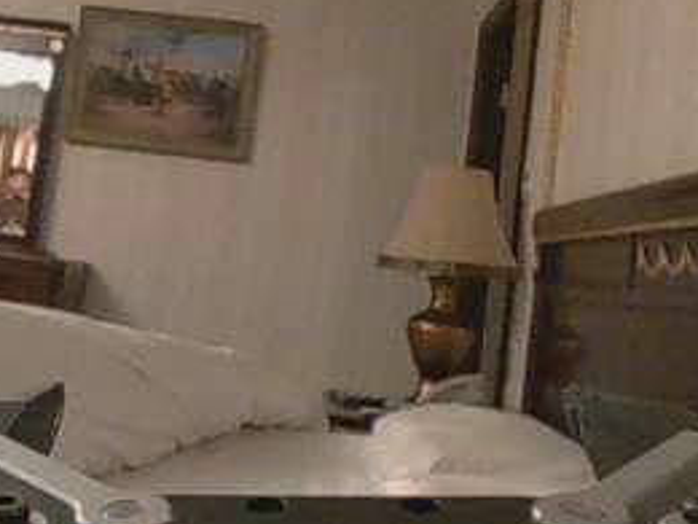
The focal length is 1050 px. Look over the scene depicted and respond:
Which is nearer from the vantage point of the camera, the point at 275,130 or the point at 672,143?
the point at 672,143

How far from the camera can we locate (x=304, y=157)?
4.39 m

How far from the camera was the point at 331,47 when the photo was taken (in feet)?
14.42

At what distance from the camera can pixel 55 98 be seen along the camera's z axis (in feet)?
14.14

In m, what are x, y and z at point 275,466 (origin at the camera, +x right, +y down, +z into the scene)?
(-0.142, 0.380, 2.011)

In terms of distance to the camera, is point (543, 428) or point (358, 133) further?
point (358, 133)

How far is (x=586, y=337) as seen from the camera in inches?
89.64

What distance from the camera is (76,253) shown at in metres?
4.33

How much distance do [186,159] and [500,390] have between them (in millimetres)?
1776

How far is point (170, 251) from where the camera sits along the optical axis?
435.2 centimetres

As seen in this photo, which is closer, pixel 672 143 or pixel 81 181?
pixel 672 143

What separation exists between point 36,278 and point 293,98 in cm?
130.7

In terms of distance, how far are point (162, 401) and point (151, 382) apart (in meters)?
0.05

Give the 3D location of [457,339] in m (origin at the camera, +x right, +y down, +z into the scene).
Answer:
(0.307, 0.218, 3.096)

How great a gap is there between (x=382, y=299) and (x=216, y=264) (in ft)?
2.31

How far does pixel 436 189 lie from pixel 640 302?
1.21m

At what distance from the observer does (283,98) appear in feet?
14.37

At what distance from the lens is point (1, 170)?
4.28 meters

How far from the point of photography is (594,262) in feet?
7.39

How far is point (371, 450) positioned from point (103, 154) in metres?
2.42

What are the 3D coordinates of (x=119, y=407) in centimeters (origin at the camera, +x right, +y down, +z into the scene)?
(-39.3, 24.5, 179.4)
